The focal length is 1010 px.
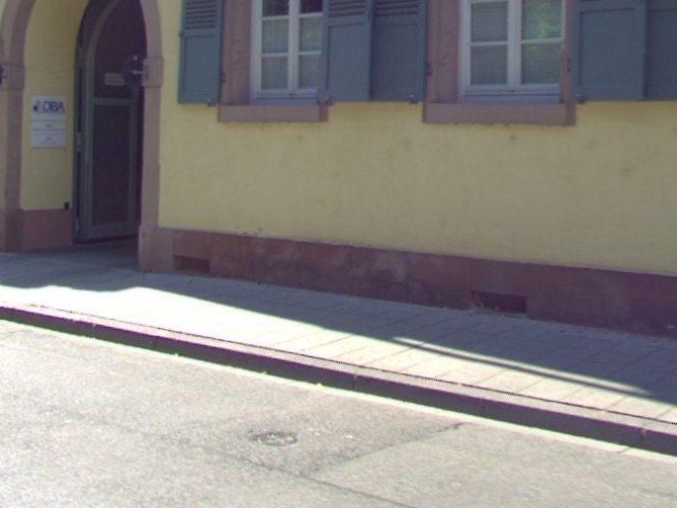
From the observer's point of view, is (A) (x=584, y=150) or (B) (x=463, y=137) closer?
(A) (x=584, y=150)

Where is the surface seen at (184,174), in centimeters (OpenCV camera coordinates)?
(-160, -83, 1076)

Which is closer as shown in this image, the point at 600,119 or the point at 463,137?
the point at 600,119

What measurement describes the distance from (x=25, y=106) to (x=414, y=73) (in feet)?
21.4

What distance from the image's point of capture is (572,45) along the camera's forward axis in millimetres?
7588

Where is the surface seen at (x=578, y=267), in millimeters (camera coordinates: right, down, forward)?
(1847, 102, 7721)

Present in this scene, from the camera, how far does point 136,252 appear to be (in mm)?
13809

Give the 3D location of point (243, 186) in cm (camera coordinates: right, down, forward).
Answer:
(-93, -67, 1015)

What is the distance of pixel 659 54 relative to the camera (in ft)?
23.3

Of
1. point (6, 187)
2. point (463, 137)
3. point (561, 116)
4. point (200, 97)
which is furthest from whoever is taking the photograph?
point (6, 187)

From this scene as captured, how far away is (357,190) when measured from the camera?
917 centimetres

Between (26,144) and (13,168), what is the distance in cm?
35

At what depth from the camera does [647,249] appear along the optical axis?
7346 millimetres

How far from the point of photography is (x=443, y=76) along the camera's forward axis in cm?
854

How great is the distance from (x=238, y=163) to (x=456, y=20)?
281 centimetres

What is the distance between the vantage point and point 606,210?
24.8 ft

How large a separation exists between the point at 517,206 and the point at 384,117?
5.20 feet

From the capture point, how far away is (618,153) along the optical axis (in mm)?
7424

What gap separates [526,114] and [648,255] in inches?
56.8

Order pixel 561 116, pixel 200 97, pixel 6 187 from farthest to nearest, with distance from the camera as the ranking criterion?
pixel 6 187 > pixel 200 97 > pixel 561 116

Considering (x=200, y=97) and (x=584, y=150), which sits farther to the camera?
(x=200, y=97)

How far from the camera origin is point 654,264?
733 cm

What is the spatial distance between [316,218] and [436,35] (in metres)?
2.07
